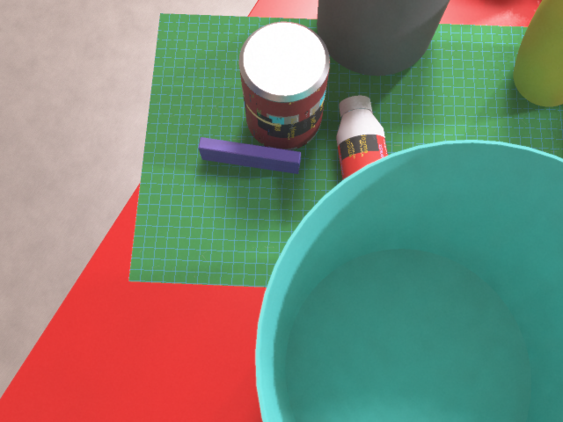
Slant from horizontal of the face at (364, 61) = 89 degrees
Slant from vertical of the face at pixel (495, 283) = 6 degrees
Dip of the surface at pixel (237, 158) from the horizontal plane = 90 degrees
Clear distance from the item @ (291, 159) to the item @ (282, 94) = 8 millimetres
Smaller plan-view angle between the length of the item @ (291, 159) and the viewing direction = 81 degrees
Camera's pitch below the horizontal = 73 degrees
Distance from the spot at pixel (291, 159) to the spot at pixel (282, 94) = 84 millimetres
